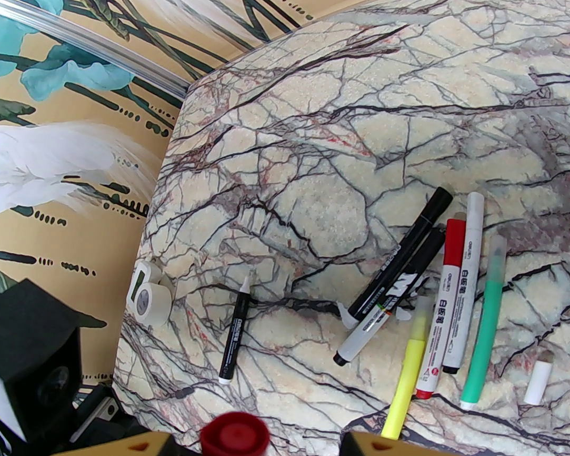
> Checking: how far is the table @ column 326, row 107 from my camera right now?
Approximately 42.4 cm.
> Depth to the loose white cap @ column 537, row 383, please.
17.7 cm.
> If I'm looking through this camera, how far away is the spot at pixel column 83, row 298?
Looks like 64.0 cm.
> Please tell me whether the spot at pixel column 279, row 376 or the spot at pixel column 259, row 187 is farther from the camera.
The spot at pixel column 259, row 187 lies farther out.
